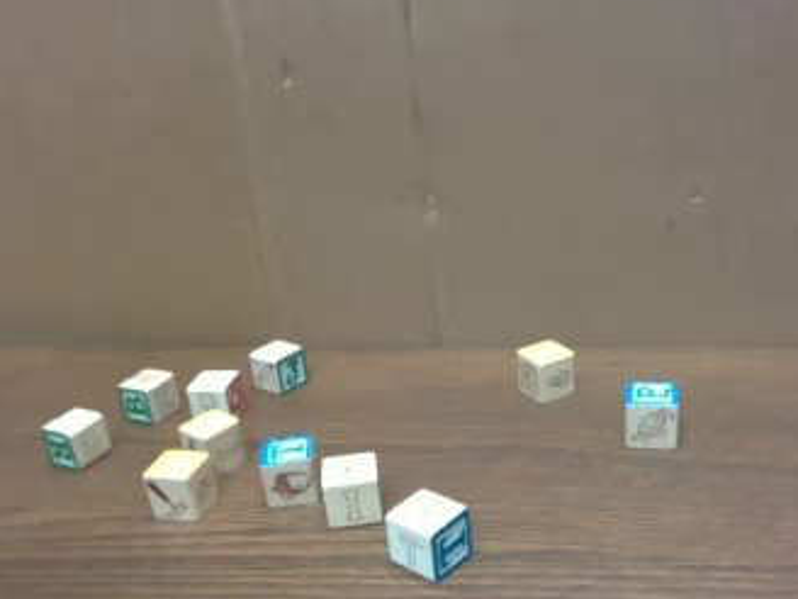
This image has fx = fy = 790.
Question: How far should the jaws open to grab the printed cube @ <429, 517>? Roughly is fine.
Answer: The printed cube @ <429, 517>: about 4 centimeters.

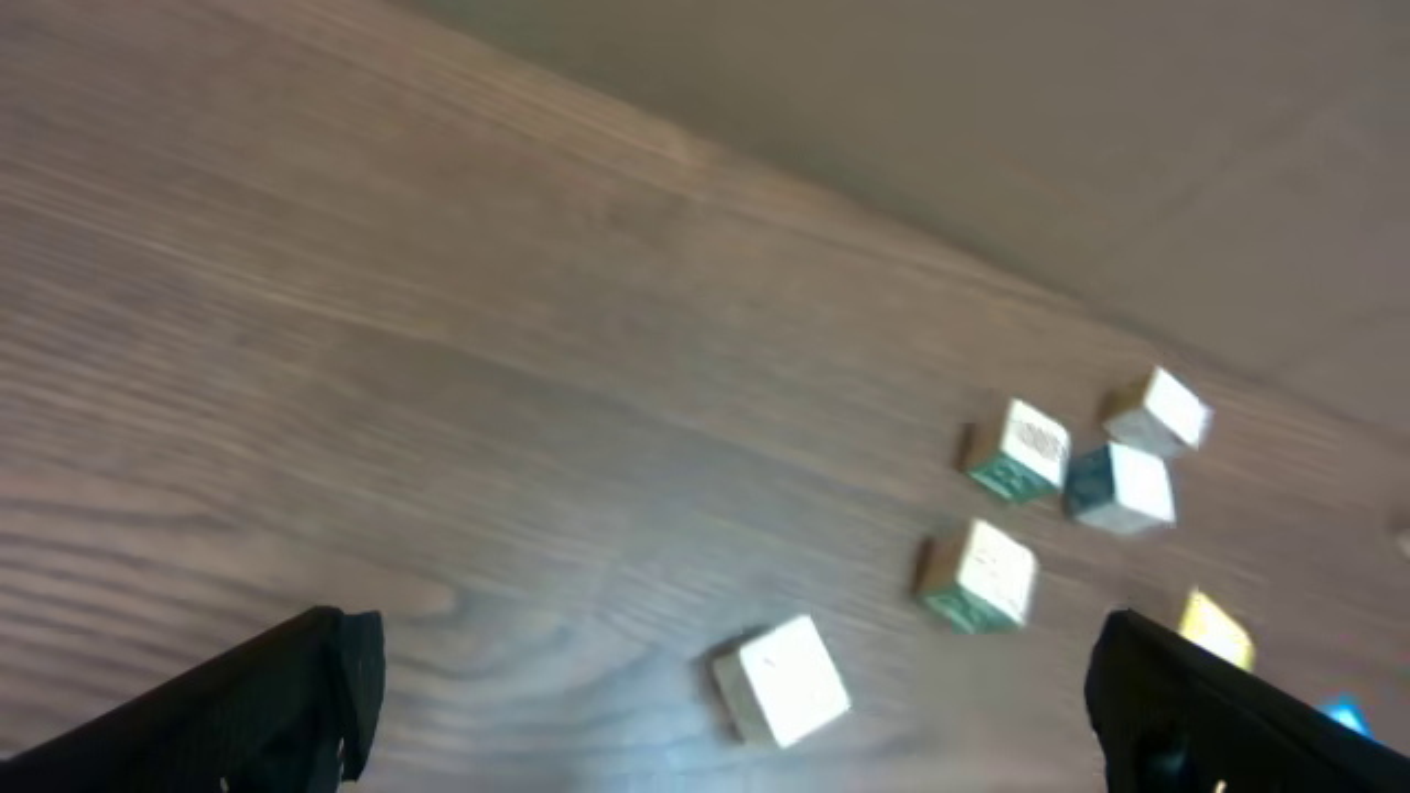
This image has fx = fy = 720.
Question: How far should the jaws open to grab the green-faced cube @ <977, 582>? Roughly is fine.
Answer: The green-faced cube @ <977, 582>: about 4 centimeters.

